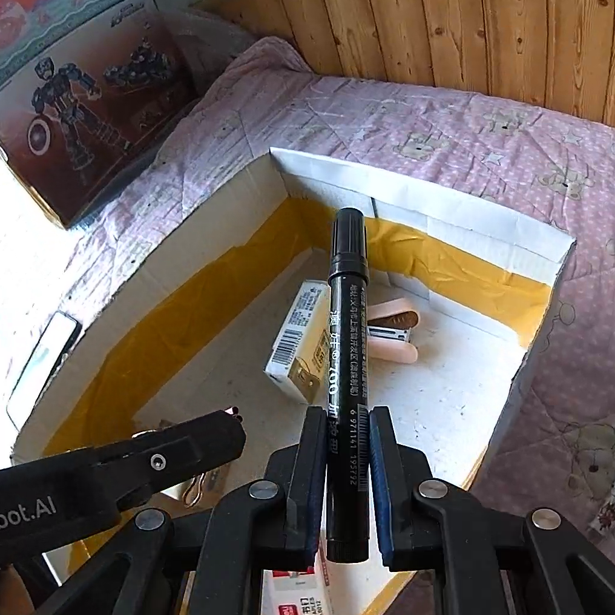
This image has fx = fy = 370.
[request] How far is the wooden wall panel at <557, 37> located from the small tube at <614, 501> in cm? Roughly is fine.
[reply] 52 cm
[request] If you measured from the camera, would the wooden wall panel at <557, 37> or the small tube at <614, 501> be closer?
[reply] The small tube
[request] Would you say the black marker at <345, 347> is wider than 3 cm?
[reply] No
